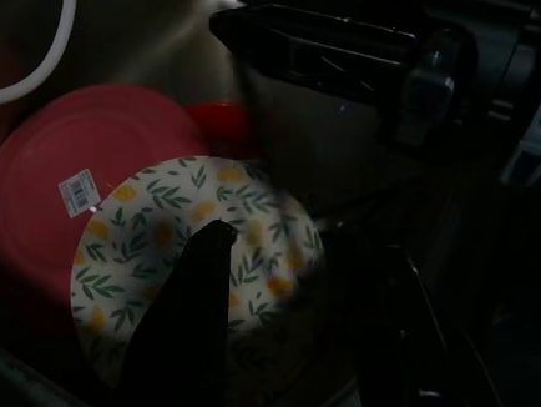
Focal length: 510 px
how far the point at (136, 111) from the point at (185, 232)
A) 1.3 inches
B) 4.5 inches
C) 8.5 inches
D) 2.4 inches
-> B
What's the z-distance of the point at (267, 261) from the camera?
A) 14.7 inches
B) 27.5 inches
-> A
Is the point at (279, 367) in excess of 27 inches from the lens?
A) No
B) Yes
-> A
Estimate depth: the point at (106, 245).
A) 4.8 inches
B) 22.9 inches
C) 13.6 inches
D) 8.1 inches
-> C
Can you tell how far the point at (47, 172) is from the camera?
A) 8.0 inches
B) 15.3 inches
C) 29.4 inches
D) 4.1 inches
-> B
